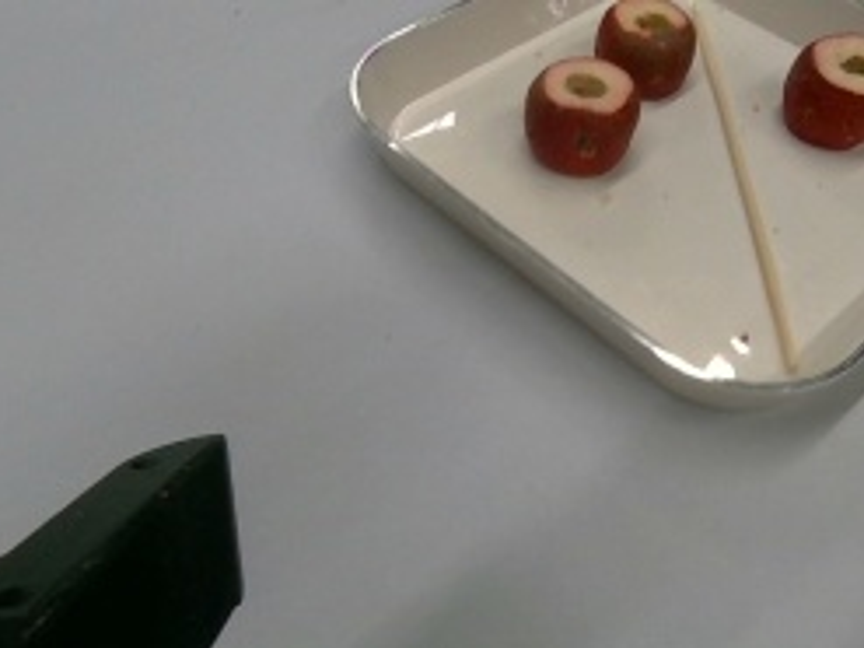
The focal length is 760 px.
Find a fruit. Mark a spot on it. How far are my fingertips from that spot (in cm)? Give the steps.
Where the fingertips would meet: pixel (555, 471), depth ≈ 11.4 cm
Fruit: pixel (582, 113), depth ≈ 19.0 cm
Forward = object depth - fingertip depth = 19.0 - 11.4 = 7.6 cm
Right of the fingertips ≈ 1.3 cm
Down from the fingertips ≈ -8.4 cm
Straight-line distance = sqrt(forward^2 + right^2 + down^2) = sqrt(7.6^2 + 1.3^2 + (-8.4)^2) = 11.4 cm
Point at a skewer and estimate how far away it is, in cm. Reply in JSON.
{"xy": [750, 201], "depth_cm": 20.2}
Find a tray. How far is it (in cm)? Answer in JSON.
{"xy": [659, 246], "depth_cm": 19.4}
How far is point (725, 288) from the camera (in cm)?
18.7
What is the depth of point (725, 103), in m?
0.225
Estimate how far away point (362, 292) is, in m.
0.186
